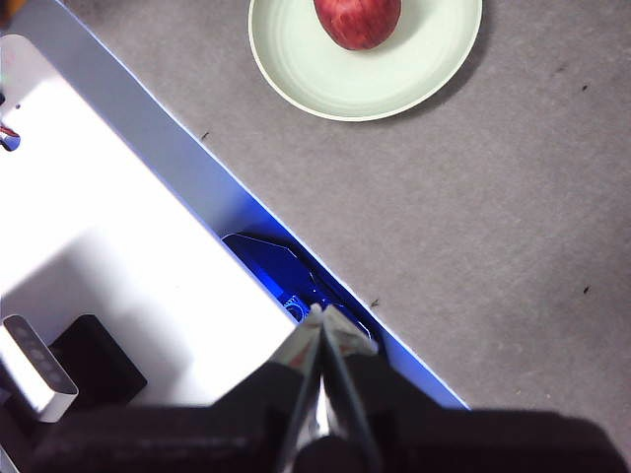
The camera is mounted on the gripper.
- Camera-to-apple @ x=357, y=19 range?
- Somewhere near 0.349 m.
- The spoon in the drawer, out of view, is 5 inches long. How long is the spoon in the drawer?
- The spoon in the drawer is 5 inches long.
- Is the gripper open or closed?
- It looks closed.
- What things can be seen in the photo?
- There is a red apple on a pale green plate, a grey surface, a white area with a blue border, a dark blue object, some black and silver items at the left, and the dark gripper.
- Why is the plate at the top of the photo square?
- The plate isn't square; it has a round, curved edge.
